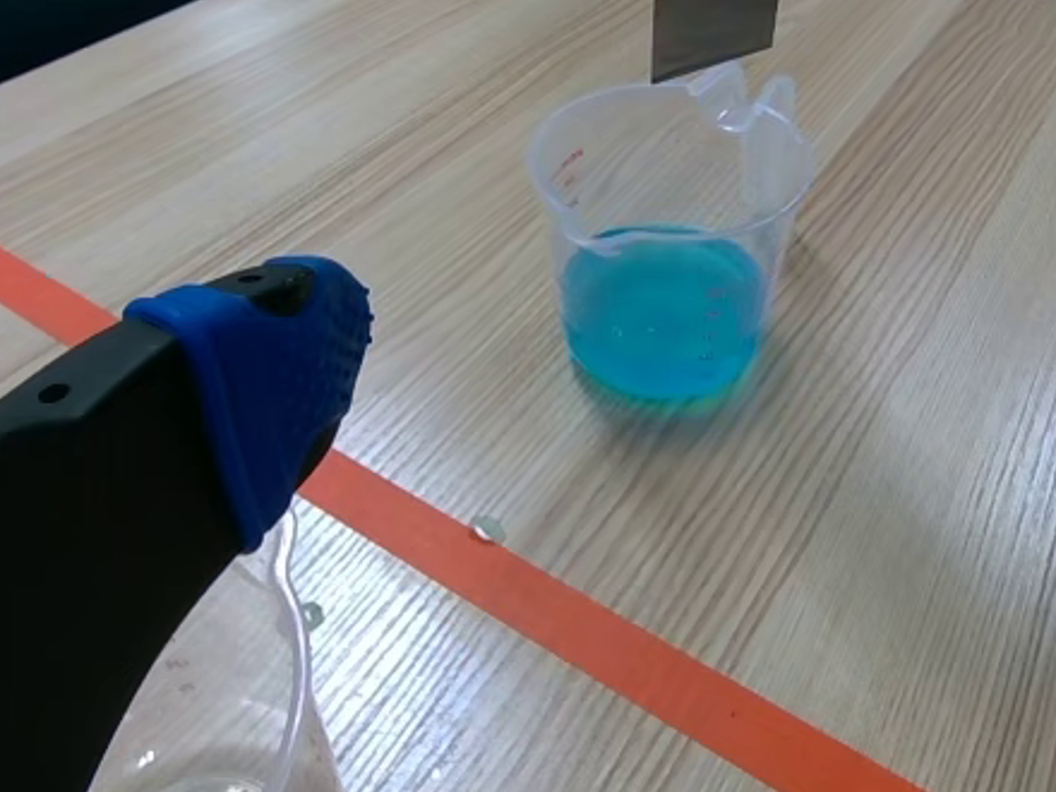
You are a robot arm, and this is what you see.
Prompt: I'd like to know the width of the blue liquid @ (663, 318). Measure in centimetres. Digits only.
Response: 7.0

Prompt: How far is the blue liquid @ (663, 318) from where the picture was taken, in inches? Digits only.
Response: 12.5

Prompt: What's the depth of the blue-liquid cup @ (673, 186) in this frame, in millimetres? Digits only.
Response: 372

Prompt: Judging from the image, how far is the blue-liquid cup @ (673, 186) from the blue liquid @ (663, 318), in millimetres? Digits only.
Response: 73

